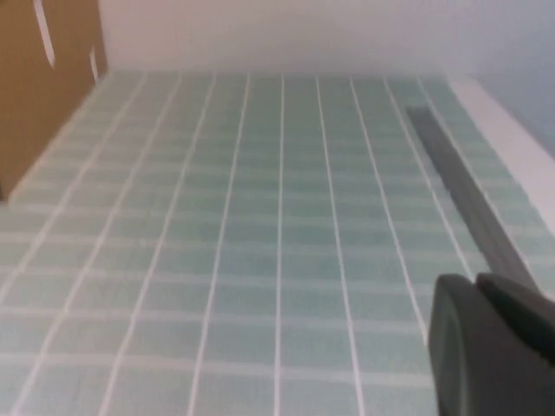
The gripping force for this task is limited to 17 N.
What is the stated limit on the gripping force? 17 N
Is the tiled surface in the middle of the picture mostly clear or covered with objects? The tiled surface is mostly clear.
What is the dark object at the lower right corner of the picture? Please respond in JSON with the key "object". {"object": "part of the gripper"}
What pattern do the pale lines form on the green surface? A grid of rectangles
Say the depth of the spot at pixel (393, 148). 58.3 centimeters
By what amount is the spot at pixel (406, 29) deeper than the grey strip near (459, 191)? 22.9 centimeters
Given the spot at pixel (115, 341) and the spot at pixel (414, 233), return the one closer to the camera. the spot at pixel (115, 341)
